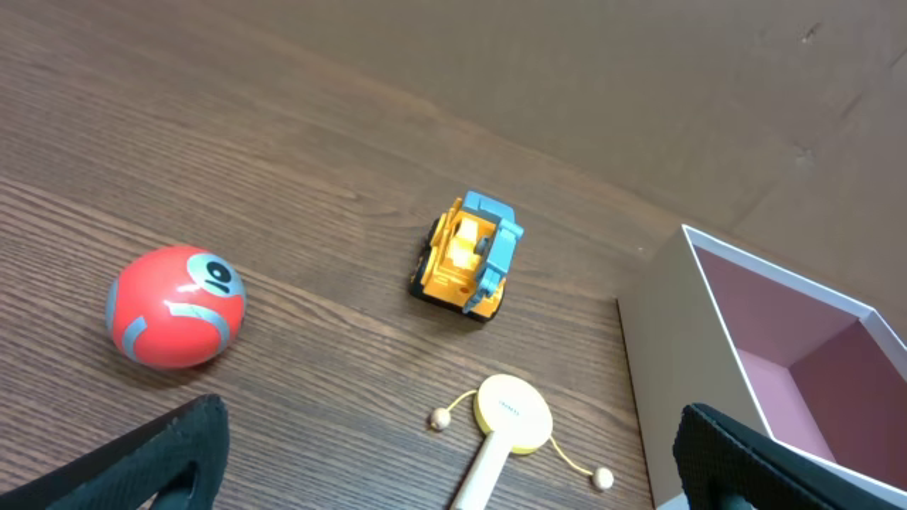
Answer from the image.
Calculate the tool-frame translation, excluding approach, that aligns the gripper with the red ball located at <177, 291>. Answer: Left by 122 millimeters, down by 30 millimeters
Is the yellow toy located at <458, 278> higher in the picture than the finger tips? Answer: Yes
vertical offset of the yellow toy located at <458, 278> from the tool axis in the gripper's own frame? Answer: Down by 70 millimeters
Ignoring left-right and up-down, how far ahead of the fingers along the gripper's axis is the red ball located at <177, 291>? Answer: About 103 millimeters
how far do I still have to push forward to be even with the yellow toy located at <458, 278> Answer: About 188 millimeters
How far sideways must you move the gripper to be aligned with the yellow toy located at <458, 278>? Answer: Right by 2 millimeters
